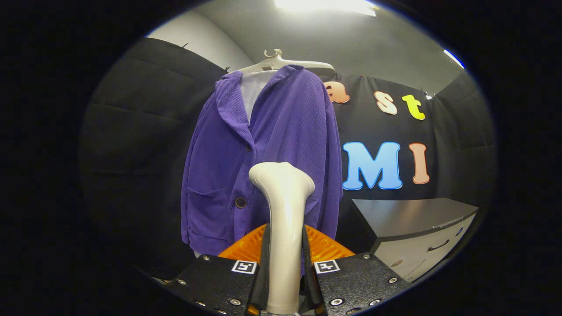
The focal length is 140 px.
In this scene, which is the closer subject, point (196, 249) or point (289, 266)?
point (289, 266)

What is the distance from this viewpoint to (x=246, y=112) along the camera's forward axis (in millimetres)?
309

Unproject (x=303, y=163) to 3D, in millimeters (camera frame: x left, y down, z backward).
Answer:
(-31, -1, -258)

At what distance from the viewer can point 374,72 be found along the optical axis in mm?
1812

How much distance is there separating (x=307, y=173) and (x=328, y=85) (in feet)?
3.188

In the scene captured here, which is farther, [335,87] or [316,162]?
[335,87]

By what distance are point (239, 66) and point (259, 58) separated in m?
0.609

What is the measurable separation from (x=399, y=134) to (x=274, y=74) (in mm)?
844

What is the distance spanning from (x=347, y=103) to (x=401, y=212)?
829 mm

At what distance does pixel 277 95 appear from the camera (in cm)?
27.9

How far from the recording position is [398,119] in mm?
708

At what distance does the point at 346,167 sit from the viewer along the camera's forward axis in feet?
2.428

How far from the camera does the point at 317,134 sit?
26.3 centimetres

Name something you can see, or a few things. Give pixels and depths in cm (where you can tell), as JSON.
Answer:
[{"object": "counter", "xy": [412, 219]}, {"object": "steamer", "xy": [283, 210], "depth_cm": 13.8}, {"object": "hanger", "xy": [281, 63]}, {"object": "jacket", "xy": [263, 158], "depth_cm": 25.0}]

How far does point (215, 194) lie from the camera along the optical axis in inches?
10.70

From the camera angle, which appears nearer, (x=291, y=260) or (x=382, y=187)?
(x=291, y=260)

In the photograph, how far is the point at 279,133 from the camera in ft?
0.846

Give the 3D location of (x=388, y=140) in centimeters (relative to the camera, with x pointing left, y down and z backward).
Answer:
(-62.2, -15.8, -70.5)
